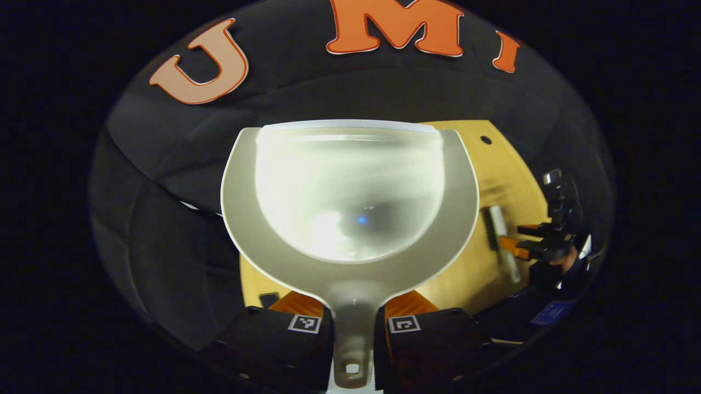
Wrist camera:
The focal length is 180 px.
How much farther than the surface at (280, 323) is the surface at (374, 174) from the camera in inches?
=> Looks like 3.3 inches.
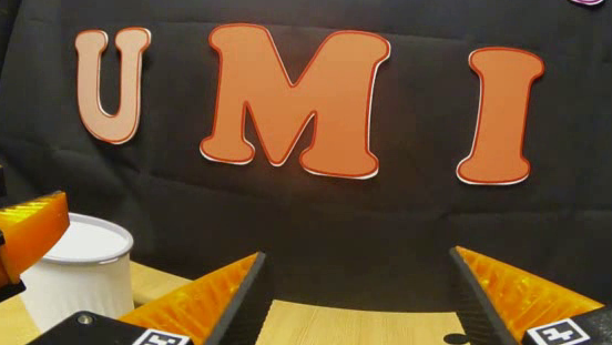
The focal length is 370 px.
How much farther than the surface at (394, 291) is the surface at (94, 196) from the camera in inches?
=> Looks like 4.4 inches.
